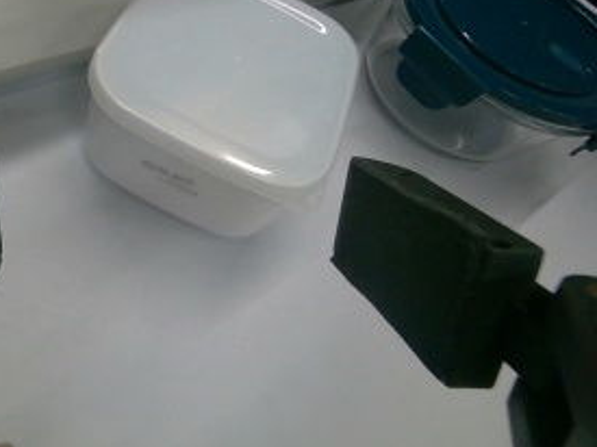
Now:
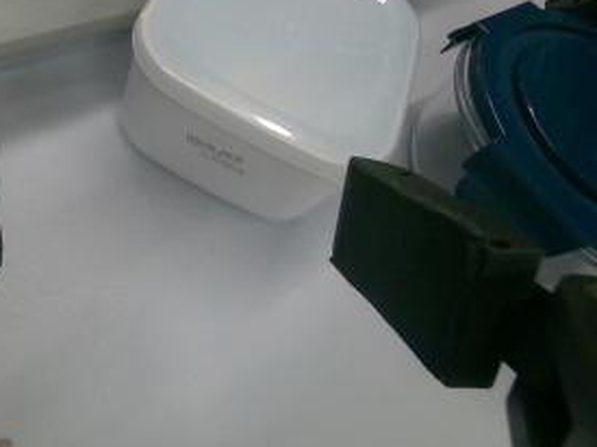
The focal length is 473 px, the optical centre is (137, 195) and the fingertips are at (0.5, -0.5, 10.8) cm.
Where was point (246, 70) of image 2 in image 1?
[194, 101]
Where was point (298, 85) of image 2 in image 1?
[243, 113]
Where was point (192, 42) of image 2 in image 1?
[143, 76]
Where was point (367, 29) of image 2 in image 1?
[309, 59]
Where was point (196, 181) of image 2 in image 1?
[156, 202]
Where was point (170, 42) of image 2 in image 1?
[123, 77]
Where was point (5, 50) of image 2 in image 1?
out of view
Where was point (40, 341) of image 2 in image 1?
[8, 357]
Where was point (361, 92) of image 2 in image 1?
[302, 117]
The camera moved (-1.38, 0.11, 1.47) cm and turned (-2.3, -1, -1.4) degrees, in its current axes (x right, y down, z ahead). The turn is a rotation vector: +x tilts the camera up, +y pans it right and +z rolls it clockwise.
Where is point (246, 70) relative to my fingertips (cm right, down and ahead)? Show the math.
Match in image 1: (194, 101)
Lens distortion: small
Without the rotation = (194, 101) rotated by (2.3, 1, 1.4) degrees = (205, 82)
Parallax in x = 205 − 246 = -41 px
Pixels from centre = 205 − 137 = 68 px
Depth = (focal length × move right − pixels from centre × move ahead) ÷ parallax = (473 × (-1.38) − 68 × 1.47) ÷ (-41) = (-652.74 − 99.96) ÷ (-41) = -752.7 ÷ (-41) = 18.4 cm
Right of the camera = (x − centre x) × depth ÷ focal length = (246 − 137) × 18.4 ÷ 473 = 4.2 cm
Down from the camera = (y − centre y) × depth ÷ focal length = (70 − 195) × 18.4 ÷ 473 = -4.9 cm
Offset = (right, down, depth) − fingertips = (4.2, -4.9, 18.4) − (0.5, -0.5, 10.8) = (3.7, -4.4, 7.6) cm
Between the fingers? no
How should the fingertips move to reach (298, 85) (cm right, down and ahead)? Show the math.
Match in image 1: (243, 113)
Lens distortion: small
Without the rotation = (243, 113) rotated by (2.3, 1, 1.4) degrees = (255, 96)
Parallax in x = 255 − 298 = -43 px
Pixels from centre = 255 − 137 = 118 px
Depth = (focal length × move right − pixels from centre × move ahead) ÷ parallax = (473 × (-1.38) − 118 × 1.47) ÷ (-43) = (-652.74 − 173.46) ÷ (-43) = -826.2 ÷ (-43) = 19.2 cm
Right of the camera = (x − centre x) × depth ÷ focal length = (298 − 137) × 19.2 ÷ 473 = 6.5 cm
Down from the camera = (y − centre y) × depth ÷ focal length = (85 − 195) × 19.2 ÷ 473 = -4.5 cm
Offset = (right, down, depth) − fingertips = (6.5, -4.5, 19.2) − (0.5, -0.5, 10.8) = (6.0, -4.0, 8.4) cm
Between the fingers? no
